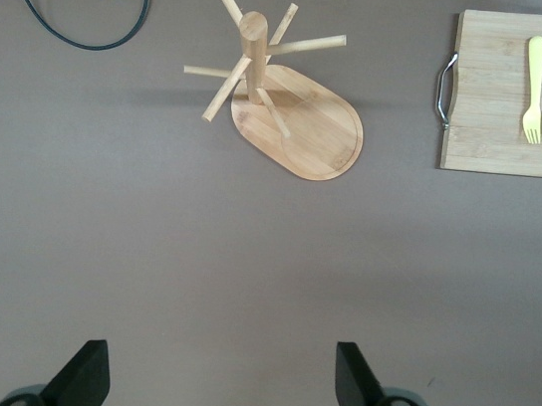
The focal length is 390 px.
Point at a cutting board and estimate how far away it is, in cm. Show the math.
Position in the image: (485, 141)
Endpoints: (500, 173), (512, 13)
Size in pixels = sqrt((512 - 500)^2 + (173 - 13)^2) = 160 px
True size ≈ 24.0 cm
Distance from the camera = focal length * true size / size in pixels = 390 * 24.0 / 160 = 58.5 cm
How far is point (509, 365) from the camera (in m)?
0.645
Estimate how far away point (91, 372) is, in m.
0.135
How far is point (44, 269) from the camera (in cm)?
65.0
